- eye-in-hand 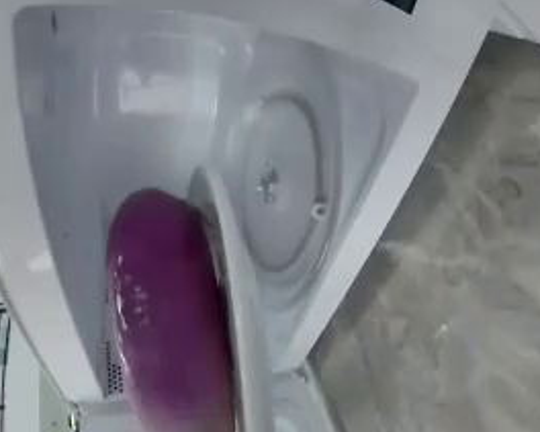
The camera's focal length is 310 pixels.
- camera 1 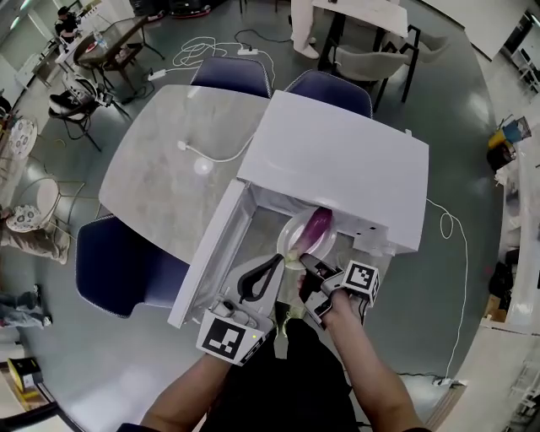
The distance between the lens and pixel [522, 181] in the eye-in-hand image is 5.4 in.
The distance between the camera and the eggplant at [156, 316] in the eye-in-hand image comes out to 4.1 in.
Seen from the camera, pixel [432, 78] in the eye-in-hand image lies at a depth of 6.1 in.
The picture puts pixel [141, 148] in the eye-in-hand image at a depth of 15.1 in.
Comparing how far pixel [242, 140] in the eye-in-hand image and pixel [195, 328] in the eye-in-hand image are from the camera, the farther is pixel [242, 140] in the eye-in-hand image.
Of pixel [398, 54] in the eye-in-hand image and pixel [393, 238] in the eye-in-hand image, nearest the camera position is pixel [398, 54] in the eye-in-hand image.
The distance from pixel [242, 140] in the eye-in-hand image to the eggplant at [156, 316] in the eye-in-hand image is 11.8 in.
